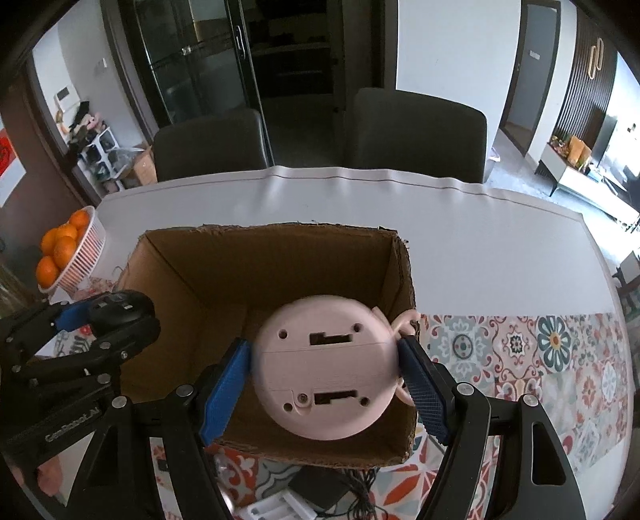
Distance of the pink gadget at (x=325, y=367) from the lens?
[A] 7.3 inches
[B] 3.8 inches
[B] 3.8 inches
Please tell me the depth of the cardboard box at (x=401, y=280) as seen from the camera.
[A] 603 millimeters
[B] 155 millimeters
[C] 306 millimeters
[B] 155 millimeters
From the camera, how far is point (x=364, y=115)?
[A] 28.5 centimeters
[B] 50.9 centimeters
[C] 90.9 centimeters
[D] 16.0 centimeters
[B] 50.9 centimeters
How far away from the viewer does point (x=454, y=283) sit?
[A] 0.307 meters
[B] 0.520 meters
[A] 0.307 meters
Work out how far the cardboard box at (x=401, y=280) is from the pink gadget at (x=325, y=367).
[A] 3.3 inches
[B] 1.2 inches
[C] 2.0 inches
[A] 3.3 inches
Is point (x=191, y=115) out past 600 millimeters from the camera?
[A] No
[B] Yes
[B] Yes
